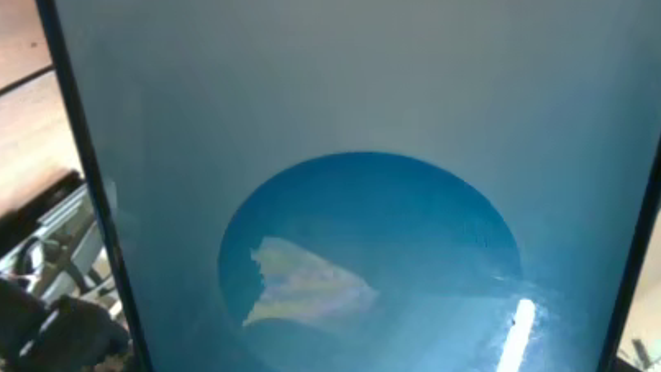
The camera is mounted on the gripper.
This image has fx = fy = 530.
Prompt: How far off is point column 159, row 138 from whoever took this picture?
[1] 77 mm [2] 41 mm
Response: 1

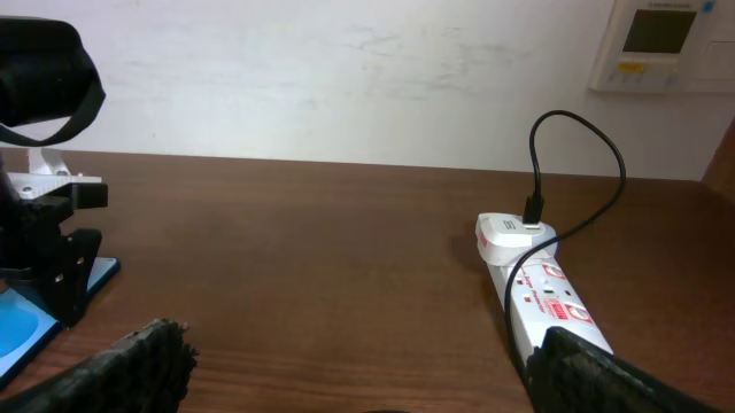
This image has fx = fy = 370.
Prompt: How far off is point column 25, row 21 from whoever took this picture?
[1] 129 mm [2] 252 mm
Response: 2

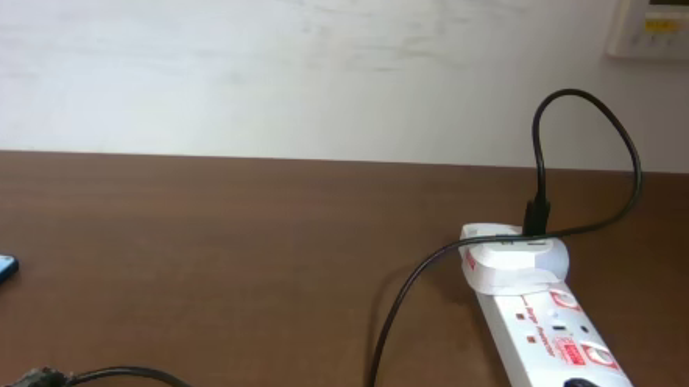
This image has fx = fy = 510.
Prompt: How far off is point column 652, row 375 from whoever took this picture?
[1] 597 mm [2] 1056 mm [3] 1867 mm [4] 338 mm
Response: 4

